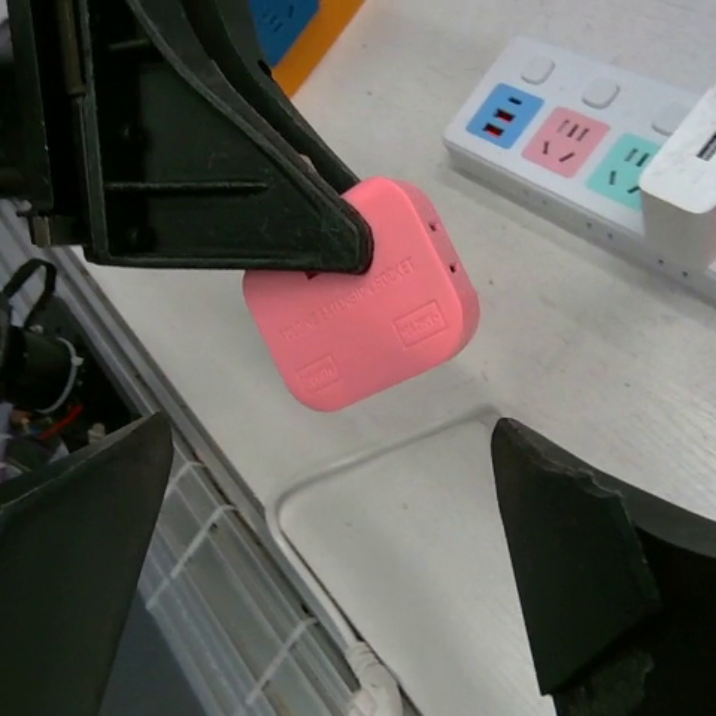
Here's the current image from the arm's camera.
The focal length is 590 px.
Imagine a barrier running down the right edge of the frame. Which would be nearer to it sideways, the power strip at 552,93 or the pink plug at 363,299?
the power strip

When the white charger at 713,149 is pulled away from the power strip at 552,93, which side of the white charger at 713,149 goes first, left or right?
right

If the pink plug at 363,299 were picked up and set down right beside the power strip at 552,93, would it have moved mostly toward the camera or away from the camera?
away from the camera

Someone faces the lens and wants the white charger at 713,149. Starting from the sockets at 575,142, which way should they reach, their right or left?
left

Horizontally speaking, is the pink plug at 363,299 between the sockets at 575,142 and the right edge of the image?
no

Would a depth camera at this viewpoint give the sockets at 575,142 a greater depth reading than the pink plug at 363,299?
yes

